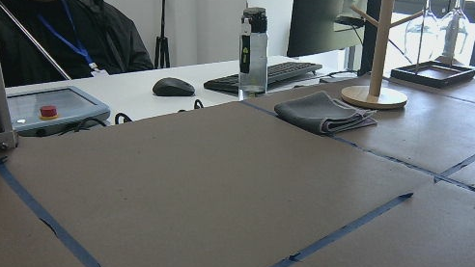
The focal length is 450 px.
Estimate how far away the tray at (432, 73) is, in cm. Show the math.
True size ≈ 17.9 cm
Edge pixels: (397, 67), (469, 79)
Size in pixels = √((469 - 397)² + (79 - 67)²) = 73 px
Depth = focal length · true size / size in pixels = 450 · 17.9 / 73 = 110.3 cm
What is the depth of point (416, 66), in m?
1.04
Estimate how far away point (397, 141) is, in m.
0.67
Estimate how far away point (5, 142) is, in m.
0.53
